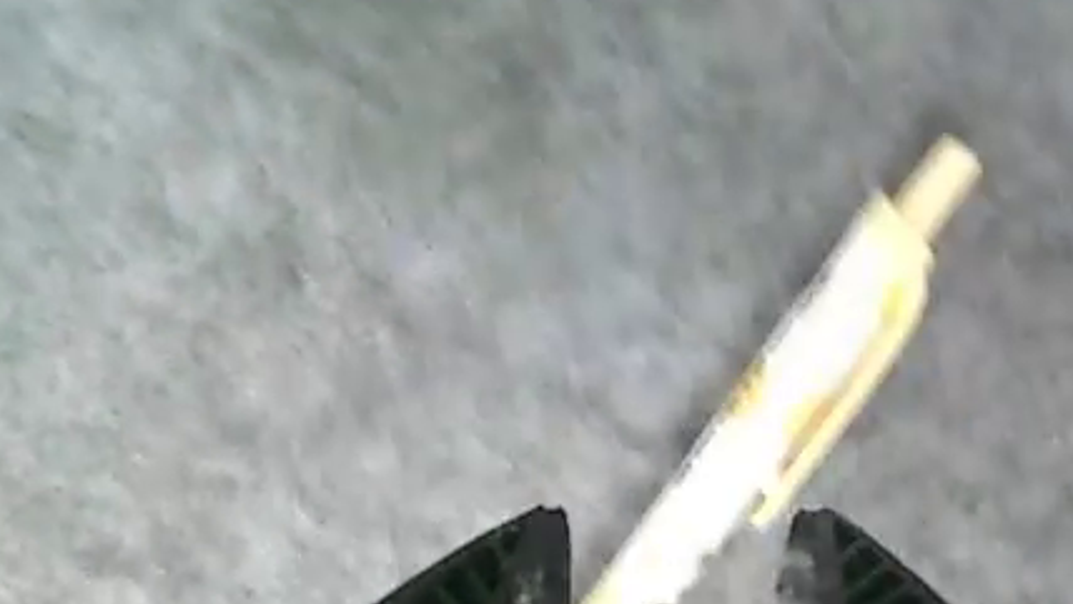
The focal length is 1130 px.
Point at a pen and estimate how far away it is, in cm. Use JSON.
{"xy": [806, 377], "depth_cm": 16.0}
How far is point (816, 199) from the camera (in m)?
0.15
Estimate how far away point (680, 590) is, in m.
0.18
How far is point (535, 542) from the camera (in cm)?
12.3
